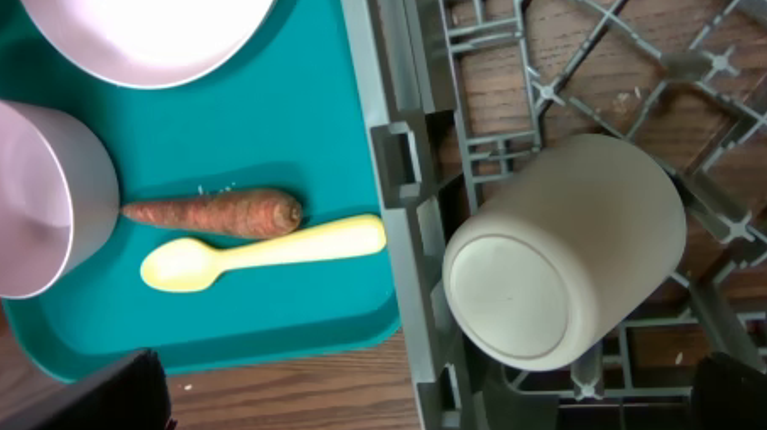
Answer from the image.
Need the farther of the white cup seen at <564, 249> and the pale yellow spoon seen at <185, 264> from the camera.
the pale yellow spoon
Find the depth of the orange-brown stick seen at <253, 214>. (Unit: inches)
11.6 inches
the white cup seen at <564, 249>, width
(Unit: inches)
2.3 inches
